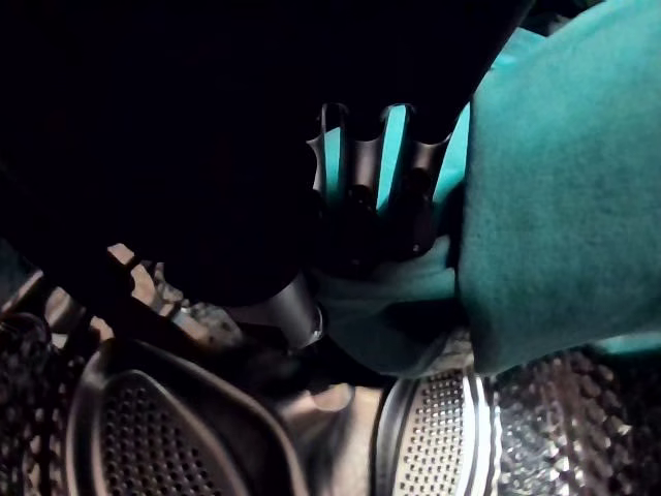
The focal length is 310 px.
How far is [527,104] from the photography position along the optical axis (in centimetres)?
7.5

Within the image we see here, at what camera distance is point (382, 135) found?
74 millimetres

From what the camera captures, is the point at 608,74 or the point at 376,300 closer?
the point at 608,74

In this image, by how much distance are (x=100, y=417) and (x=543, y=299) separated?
1.049ft

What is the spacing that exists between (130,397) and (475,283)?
28.1cm

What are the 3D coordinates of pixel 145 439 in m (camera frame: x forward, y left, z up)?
(0.250, 0.146, -0.149)

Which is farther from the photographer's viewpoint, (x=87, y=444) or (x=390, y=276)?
(x=87, y=444)

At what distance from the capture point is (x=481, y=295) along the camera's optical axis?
9.0 centimetres

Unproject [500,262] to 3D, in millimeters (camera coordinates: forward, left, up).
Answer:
(84, -48, -1)

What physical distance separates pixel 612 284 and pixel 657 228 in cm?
1.5

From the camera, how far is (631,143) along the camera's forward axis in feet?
0.203

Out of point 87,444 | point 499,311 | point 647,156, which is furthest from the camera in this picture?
point 87,444

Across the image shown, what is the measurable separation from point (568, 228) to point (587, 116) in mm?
25

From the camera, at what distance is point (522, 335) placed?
85 millimetres

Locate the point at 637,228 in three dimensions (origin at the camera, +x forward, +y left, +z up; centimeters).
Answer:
(6.7, -6.9, 0.6)

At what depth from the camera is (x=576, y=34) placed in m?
0.070

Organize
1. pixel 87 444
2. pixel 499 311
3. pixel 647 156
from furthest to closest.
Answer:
pixel 87 444
pixel 499 311
pixel 647 156

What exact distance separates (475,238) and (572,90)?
0.126 feet

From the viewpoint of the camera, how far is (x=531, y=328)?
8.3 centimetres

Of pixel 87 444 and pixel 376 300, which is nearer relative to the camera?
pixel 376 300

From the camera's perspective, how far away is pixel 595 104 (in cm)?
6.4

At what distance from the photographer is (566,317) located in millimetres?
79
